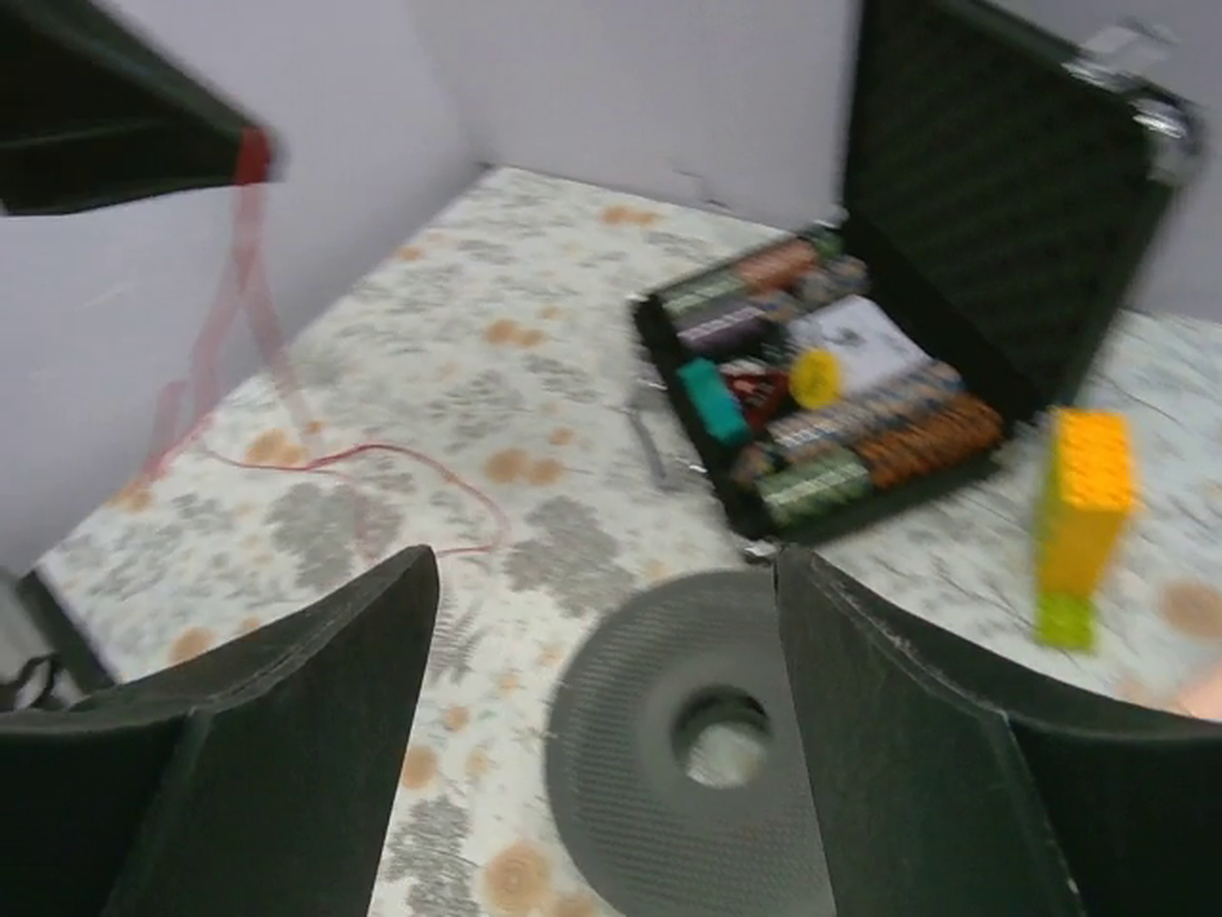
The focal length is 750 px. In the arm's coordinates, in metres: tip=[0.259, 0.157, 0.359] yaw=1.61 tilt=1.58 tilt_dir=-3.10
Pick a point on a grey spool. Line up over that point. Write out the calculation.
Grey spool: at (669, 845)
Going straight down, the gripper lands at: (767, 875)
Error right in the image ≈ -0.046 m
Error up in the image ≈ 0.016 m
Image right, in the arm's axes = (cos(yaw), sin(yaw)) = (cos(1.61), sin(1.61)) = (-0.039, 0.999)
Image up, in the arm's axes = (-sin(yaw), cos(yaw)) = (-0.999, -0.039)
Move = error right × image right + error up × image up = -0.046 × (-0.039, 0.999) + 0.016 × (-0.999, -0.039) = (-0.014, -0.047) m
Goal = tip + move = (0.259, 0.157) + (-0.014, -0.047) = (0.245, 0.110) m
Distance to move = √((-0.014)² + (-0.047)²) = 0.049 m
Lined up already (within 0.02 m)? 0.049 ≥ 0.02, so no
